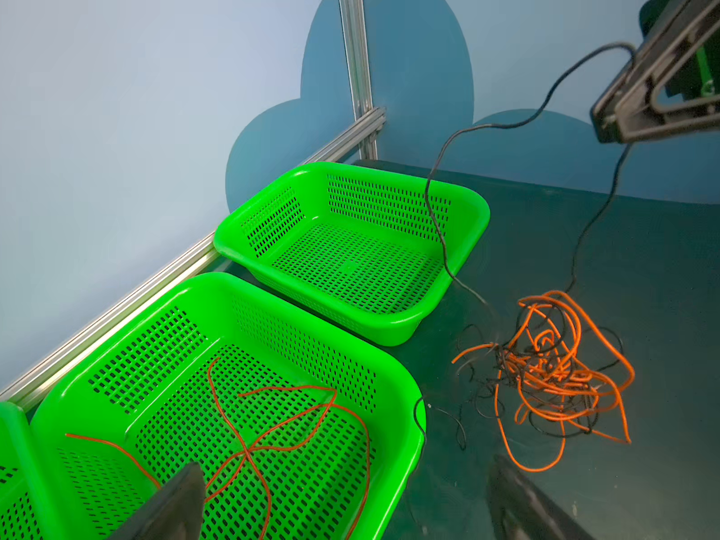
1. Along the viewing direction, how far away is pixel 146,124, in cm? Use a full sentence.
The estimated depth of pixel 146,124 from the camera is 42 cm.
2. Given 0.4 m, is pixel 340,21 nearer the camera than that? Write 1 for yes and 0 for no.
0
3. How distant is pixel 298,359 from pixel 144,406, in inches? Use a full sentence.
The actual distance between pixel 144,406 and pixel 298,359 is close to 8 in.
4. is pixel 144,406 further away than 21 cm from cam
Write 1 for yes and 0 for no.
1
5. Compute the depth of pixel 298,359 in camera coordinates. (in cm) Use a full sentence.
The camera is separated from pixel 298,359 by 36 cm.
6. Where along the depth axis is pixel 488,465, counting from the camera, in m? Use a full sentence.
Pixel 488,465 has a depth from the camera of 0.08 m.
